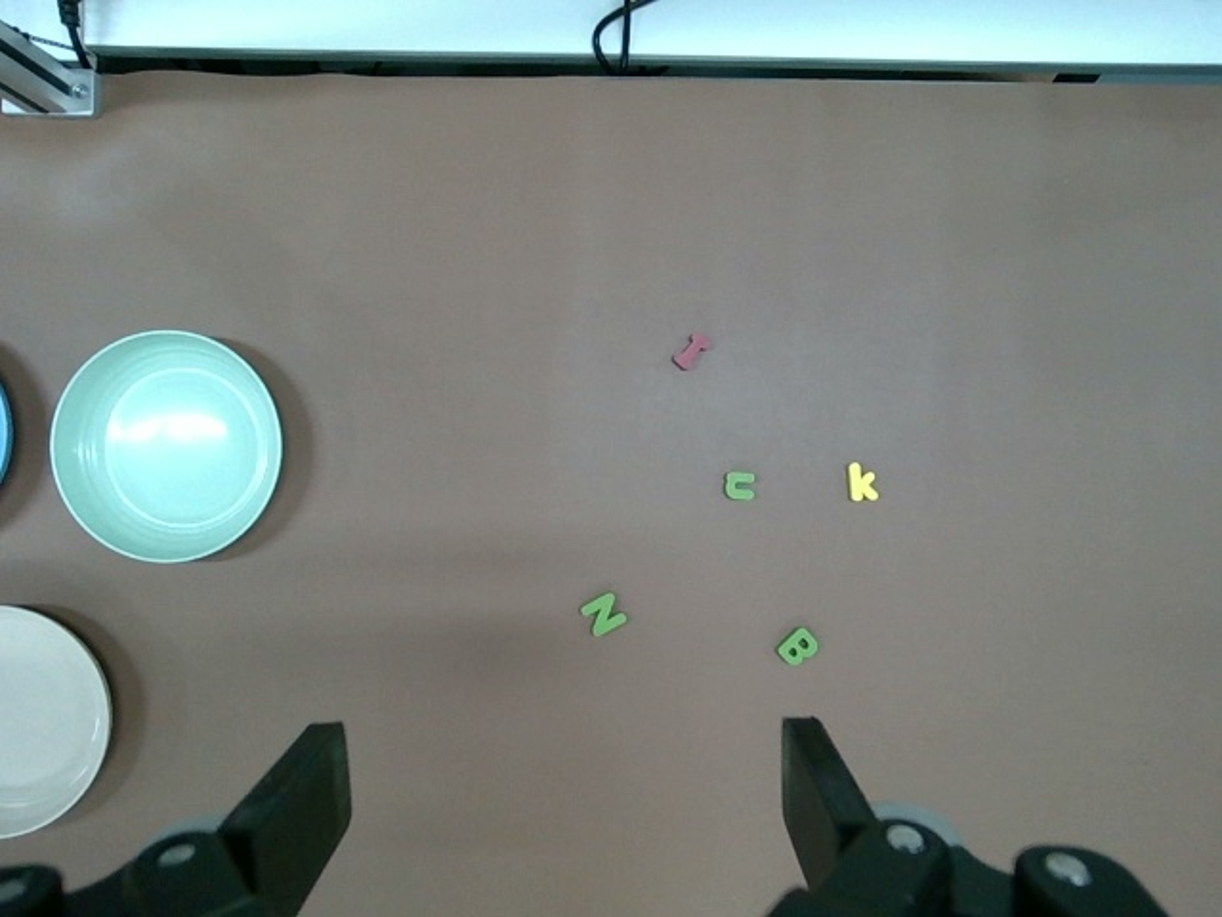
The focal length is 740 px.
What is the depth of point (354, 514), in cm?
65.0
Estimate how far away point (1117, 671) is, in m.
0.639
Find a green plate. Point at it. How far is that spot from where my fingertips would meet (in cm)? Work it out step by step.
Where the fingertips would meet: pixel (566, 730), depth ≈ 16.4 cm
Green plate: pixel (167, 447), depth ≈ 64.7 cm
Ahead = object depth − fingertip depth = 64.7 − 16.4 = 48.3 cm
Right of the fingertips ≈ -38.5 cm
Down from the fingertips ≈ -7.2 cm
Straight-line distance = √(ahead² + right² + down²) = √(48.3² + (-38.5)² + (-7.2)²) = 62.2 cm
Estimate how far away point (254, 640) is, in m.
0.651
